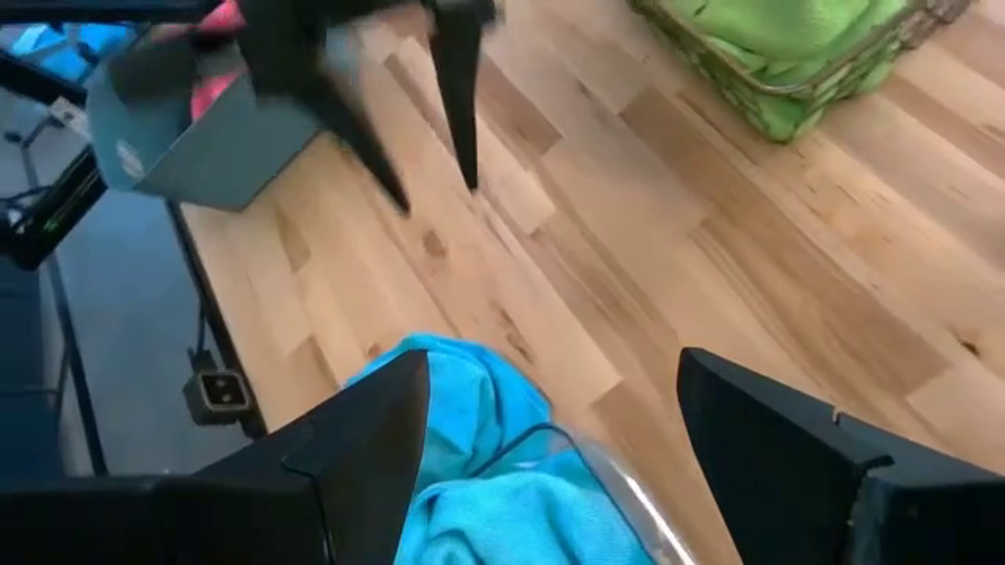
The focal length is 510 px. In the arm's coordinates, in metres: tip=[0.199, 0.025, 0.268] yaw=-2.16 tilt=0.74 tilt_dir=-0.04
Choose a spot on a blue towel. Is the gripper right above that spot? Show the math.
Blue towel: at (525, 515)
Where the gripper would land: (701, 401)
Offset right in the image: about -0.082 m
Offset up in the image: about -0.061 m
Image right, in the arm's axes = (cos(yaw), sin(yaw)) = (cos(-2.16), sin(-2.16)) = (-0.556, -0.831)
Image up, in the arm's axes = (-sin(yaw), cos(yaw)) = (0.831, -0.556)
Move = offset right * image right + offset up * image up = -0.082 * (-0.556, -0.831) + (-0.061) * (0.831, -0.556) = (-0.005, 0.102) m
Target = tip + move = (0.199, 0.025) + (-0.005, 0.102) = (0.194, 0.127) m
Distance to move = sqrt((-0.005)^2 + 0.102^2) = 0.102 m
Lined up (within 0.02 m)? 0.102 >= 0.02, so no
